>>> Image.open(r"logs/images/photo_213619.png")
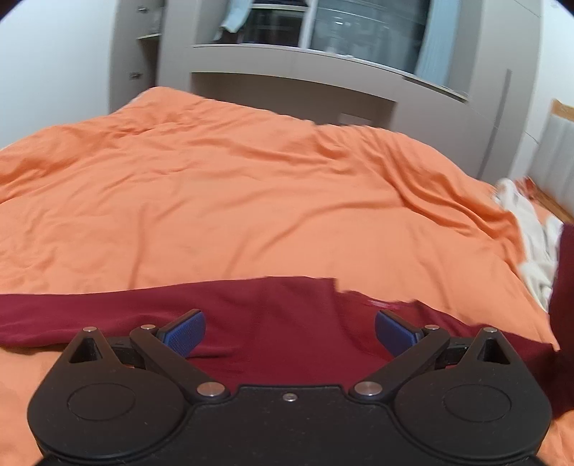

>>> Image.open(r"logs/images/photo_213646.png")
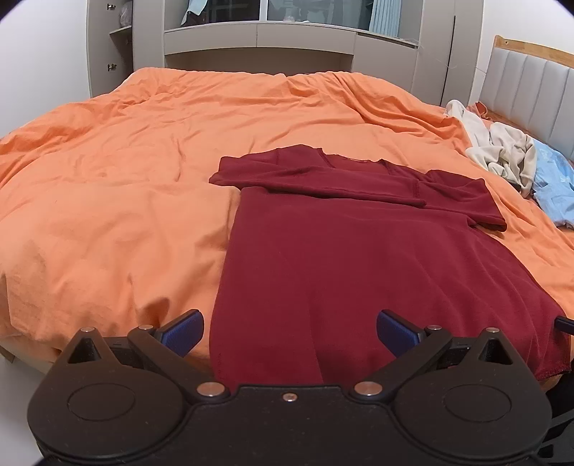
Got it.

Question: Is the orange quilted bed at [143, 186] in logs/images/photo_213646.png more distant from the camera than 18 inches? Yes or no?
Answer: no

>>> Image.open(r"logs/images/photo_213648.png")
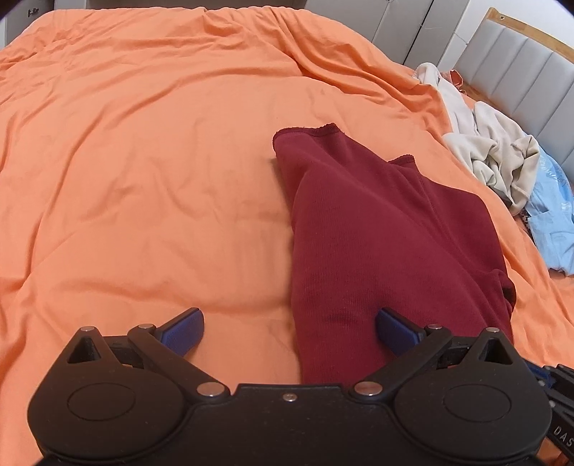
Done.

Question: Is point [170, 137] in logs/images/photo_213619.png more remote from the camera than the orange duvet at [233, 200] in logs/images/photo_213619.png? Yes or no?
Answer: yes

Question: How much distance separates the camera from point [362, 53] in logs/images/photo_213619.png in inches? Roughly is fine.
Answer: 80

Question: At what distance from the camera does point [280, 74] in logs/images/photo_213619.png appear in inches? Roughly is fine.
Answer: 56

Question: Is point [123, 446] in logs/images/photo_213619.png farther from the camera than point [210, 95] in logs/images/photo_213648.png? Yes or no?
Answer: no

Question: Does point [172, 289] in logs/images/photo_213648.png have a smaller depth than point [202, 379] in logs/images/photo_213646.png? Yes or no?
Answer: no

